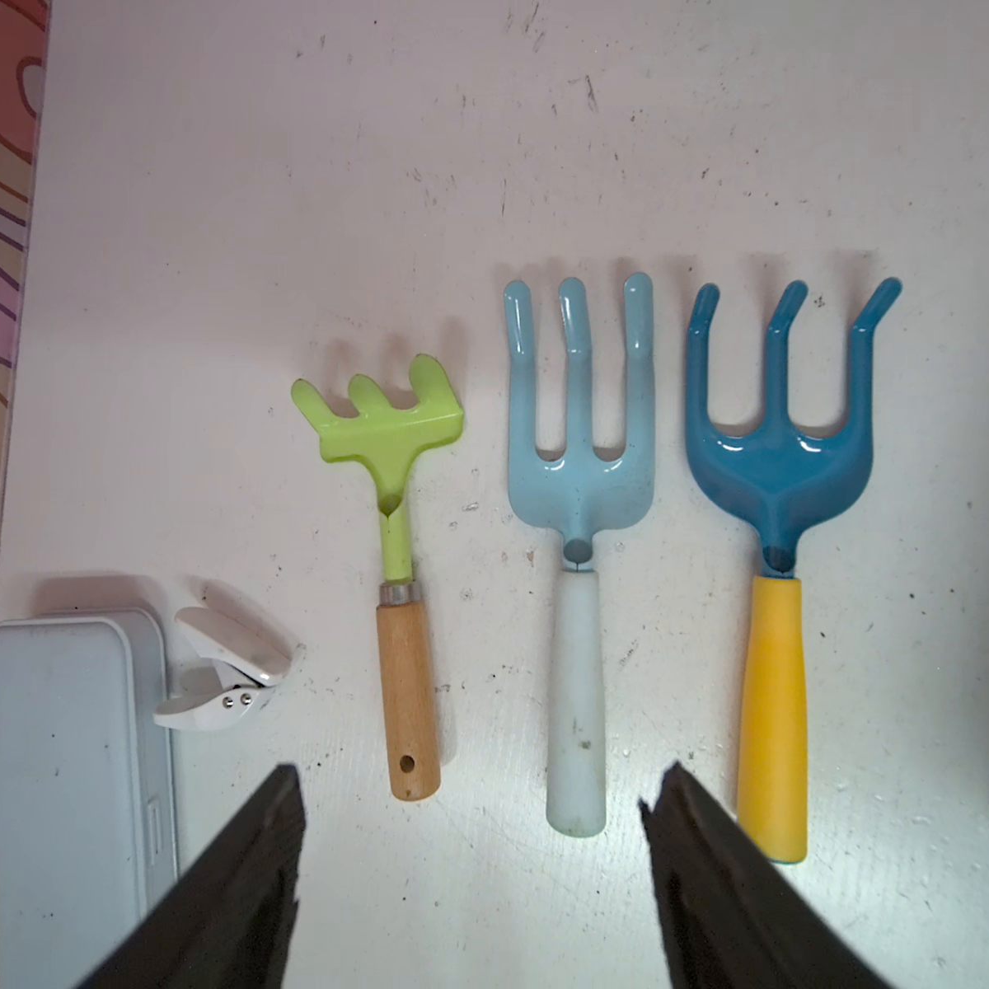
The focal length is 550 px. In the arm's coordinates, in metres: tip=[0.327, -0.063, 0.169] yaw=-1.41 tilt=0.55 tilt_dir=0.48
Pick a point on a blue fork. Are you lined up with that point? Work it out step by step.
Blue fork: at (579, 492)
Going straight down, the gripper lands at: (541, 624)
Gap right in the image ≈ 0.018 m
Gap up in the image ≈ 0.056 m
Image right, in the arm's axes = (cos(yaw), sin(yaw)) = (cos(-1.41), sin(-1.41)) = (0.160, -0.987)
Image up, in the arm's axes = (-sin(yaw), cos(yaw)) = (0.987, 0.160)
Move = gap right × image right + gap up × image up = 0.018 × (0.160, -0.987) + 0.056 × (0.987, 0.160) = (0.058, -0.009) m
Goal = tip + move = (0.327, -0.063) + (0.058, -0.009) = (0.385, -0.072) m
Length of the move = √(0.058² + (-0.009)²) = 0.059 m
Lined up (within 0.02 m)? 0.059 ≥ 0.02, so no
